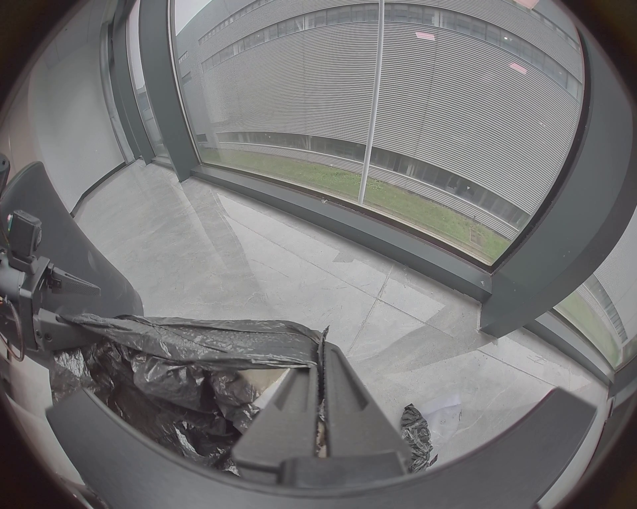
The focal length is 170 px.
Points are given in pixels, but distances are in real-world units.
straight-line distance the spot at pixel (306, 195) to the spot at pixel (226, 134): 474 mm
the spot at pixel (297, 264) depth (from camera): 414 mm
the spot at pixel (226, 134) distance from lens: 576 mm
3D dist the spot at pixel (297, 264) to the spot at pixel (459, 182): 414 mm
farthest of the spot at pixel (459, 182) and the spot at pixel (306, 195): the spot at pixel (306, 195)
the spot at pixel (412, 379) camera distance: 247 mm
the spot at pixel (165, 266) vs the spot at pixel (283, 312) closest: the spot at pixel (283, 312)
